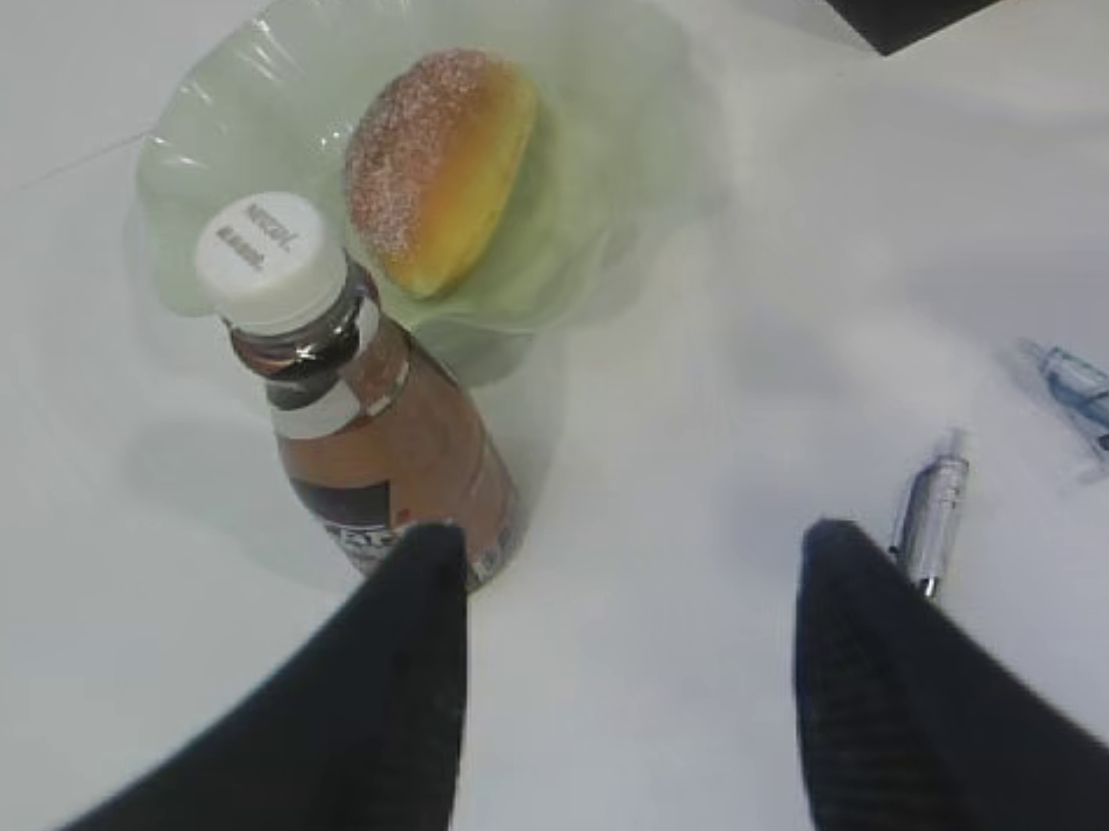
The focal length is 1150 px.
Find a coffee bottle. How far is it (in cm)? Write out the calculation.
Location: (386, 447)
Edges: (281, 455), (416, 344)
Apparent span = √((416 − 281)² + (455 − 344)²) = 175 px
True span ≈ 4.8 cm
Depth = focal length × true span ÷ apparent span = 1150 × 4.8 ÷ 175 = 31.5 cm
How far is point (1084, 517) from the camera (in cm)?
36.8
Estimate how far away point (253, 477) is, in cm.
42.3
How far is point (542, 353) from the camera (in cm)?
43.5
